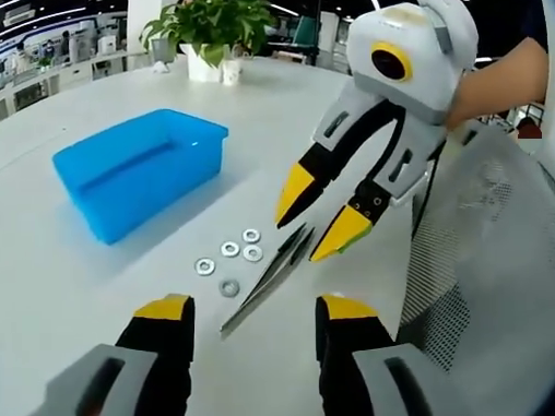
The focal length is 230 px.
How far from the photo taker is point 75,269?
0.13 metres

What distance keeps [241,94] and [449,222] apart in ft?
1.75

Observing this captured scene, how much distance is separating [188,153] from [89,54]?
358.2cm

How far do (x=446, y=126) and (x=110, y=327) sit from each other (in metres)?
0.26

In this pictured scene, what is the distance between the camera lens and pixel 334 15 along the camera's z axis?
13.575ft

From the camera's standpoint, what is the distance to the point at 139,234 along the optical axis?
17.2 cm

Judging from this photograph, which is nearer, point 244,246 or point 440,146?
point 440,146

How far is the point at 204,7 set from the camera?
1.418 ft

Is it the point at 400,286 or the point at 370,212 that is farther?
the point at 400,286

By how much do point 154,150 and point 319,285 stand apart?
259mm

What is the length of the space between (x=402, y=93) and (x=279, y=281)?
156 millimetres

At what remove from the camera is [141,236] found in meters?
0.17

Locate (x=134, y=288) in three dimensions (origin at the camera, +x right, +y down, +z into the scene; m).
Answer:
(-0.100, 0.060, 0.136)

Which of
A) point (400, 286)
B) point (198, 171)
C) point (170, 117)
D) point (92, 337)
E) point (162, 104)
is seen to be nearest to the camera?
point (92, 337)

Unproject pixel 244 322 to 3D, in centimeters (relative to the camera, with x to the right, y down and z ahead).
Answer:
(-2.0, 7.6, 13.8)

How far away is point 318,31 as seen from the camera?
1.43m

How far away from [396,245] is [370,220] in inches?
4.00

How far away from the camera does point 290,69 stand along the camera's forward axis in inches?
44.89

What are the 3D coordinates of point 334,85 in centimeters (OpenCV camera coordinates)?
(26.9, -54.0, 91.1)

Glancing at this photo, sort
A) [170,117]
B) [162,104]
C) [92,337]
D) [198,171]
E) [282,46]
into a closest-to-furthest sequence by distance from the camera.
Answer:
[92,337] → [198,171] → [170,117] → [162,104] → [282,46]

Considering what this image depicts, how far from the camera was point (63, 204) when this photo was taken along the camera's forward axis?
17.0 cm

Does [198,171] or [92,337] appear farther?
[198,171]

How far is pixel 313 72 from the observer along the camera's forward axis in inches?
46.00
